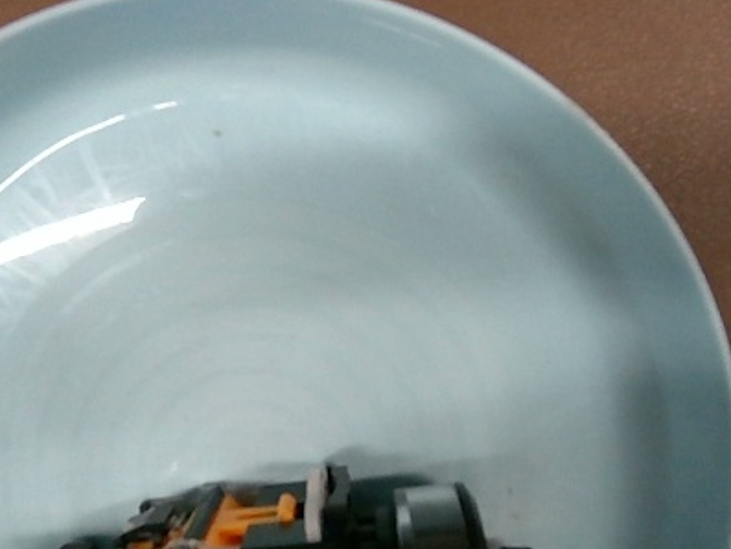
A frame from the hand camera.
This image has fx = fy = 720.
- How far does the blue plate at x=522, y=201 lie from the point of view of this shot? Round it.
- 14 centimetres.
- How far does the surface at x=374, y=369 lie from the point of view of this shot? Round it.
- 14 centimetres.
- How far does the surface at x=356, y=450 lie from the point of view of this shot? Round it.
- 14 centimetres.
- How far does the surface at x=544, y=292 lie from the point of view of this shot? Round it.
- 14 centimetres.
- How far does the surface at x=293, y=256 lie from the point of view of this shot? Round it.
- 14 centimetres.
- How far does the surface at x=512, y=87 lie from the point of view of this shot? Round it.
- 13 centimetres.
